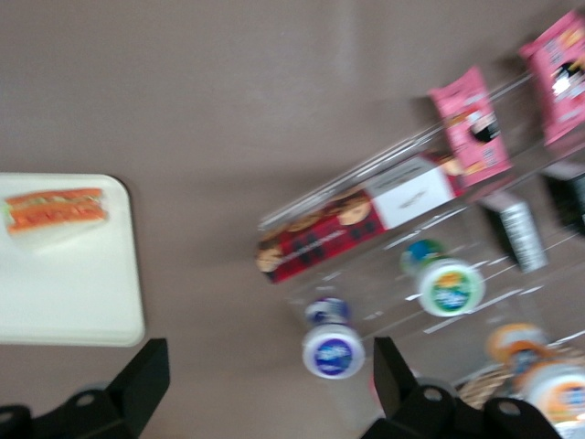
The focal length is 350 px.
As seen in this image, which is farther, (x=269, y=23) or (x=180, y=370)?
(x=180, y=370)

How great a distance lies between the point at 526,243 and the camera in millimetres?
344

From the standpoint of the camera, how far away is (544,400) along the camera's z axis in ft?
0.941

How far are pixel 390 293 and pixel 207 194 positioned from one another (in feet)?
0.978

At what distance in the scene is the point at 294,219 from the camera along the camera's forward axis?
1.525 ft

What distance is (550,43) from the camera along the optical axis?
14.55 inches

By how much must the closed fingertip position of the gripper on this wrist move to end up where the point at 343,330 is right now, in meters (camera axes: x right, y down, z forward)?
(0.057, 0.059, 0.201)

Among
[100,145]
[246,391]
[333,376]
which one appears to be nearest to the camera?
[333,376]

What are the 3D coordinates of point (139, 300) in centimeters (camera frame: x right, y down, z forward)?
(-23.7, 12.1, 52.9)

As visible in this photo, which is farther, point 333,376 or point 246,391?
point 246,391

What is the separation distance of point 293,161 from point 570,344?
499 mm

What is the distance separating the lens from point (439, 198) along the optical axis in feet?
1.206

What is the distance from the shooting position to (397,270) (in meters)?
0.501

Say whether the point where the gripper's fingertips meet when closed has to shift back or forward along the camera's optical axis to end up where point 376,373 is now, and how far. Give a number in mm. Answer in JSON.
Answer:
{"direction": "back", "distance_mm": 22}

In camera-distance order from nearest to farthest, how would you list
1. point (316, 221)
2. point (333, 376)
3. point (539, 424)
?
point (539, 424) < point (333, 376) < point (316, 221)

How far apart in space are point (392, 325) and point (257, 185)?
0.938 ft

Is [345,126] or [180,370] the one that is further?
[180,370]

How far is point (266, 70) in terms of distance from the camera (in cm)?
44.9

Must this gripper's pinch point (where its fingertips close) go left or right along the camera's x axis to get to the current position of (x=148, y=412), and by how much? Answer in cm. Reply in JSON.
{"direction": "left", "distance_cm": 4.0}

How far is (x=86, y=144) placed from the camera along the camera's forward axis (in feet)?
1.573

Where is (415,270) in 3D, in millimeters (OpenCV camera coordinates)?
(124, 52, 366)

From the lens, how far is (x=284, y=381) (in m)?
0.561

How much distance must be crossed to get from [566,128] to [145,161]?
1.703 feet

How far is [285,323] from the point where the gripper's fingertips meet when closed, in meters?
0.393

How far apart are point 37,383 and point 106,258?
269 millimetres

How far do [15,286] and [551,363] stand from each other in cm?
69.2

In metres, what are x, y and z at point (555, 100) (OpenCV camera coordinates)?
(0.284, -0.132, 0.383)
